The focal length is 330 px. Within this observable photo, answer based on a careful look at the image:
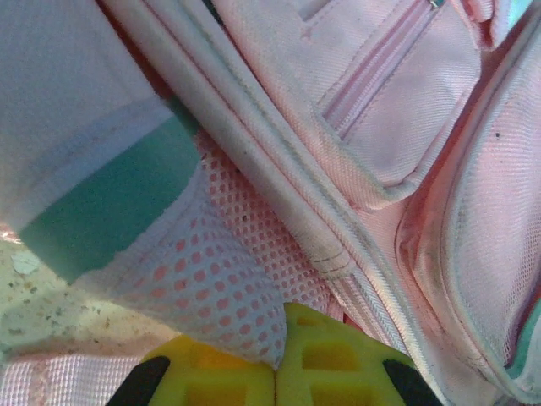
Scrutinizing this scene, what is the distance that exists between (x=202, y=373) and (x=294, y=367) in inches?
0.66

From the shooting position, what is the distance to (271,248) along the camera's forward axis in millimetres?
97

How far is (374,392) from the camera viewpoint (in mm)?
54

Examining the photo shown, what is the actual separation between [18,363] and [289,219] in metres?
0.098

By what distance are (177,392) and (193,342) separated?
0.045 feet

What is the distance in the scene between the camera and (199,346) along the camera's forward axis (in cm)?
6.6

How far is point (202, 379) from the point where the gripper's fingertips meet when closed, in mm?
38

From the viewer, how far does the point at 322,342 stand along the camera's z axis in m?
0.070

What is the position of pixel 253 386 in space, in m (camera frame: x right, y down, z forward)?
(-0.003, 0.031, 0.055)

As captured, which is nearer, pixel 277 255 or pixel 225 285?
pixel 225 285

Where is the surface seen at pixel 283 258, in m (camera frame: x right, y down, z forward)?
(0.004, 0.017, 0.099)

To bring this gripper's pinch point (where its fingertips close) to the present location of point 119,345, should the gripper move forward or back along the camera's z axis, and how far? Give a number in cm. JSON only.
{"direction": "forward", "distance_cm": 2.6}

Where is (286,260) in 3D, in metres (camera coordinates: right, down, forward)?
(0.005, 0.018, 0.099)

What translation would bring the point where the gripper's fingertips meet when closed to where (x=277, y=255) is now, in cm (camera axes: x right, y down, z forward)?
(0.1, -1.9, 0.5)

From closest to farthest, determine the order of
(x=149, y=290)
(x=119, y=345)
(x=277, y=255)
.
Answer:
(x=149, y=290), (x=277, y=255), (x=119, y=345)

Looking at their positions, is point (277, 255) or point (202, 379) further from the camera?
point (277, 255)

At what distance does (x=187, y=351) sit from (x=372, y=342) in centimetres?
3.8

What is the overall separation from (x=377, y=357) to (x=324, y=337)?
1.2 cm

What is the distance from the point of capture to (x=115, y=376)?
4.58 inches

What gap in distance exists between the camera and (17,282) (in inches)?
4.03

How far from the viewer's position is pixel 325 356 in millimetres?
70

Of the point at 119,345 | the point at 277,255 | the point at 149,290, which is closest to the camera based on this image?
the point at 149,290

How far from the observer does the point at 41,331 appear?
4.24 inches

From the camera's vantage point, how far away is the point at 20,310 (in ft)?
0.341
